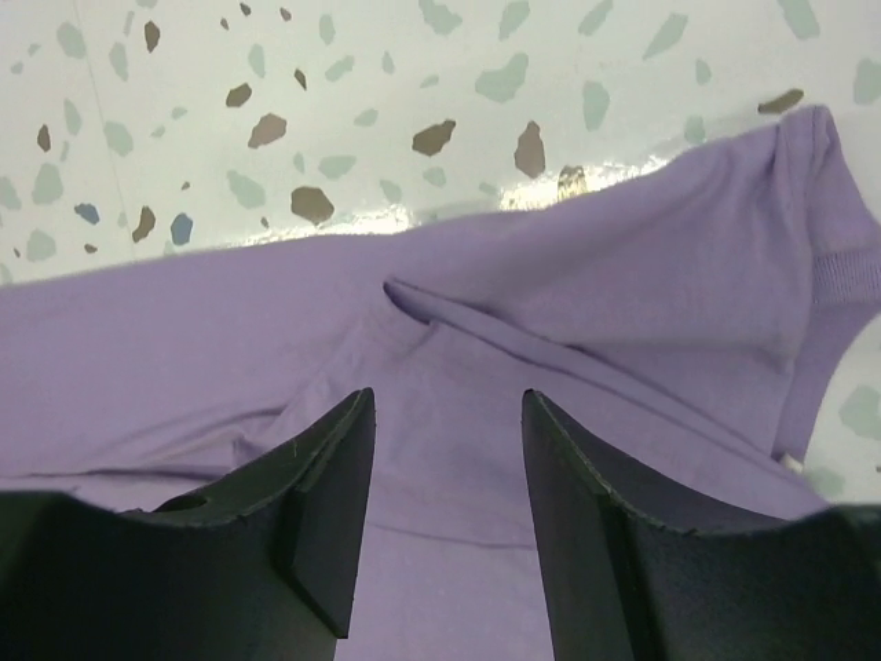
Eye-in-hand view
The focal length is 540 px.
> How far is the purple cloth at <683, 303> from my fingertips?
About 96 millimeters from the purple cloth at <683, 303>.
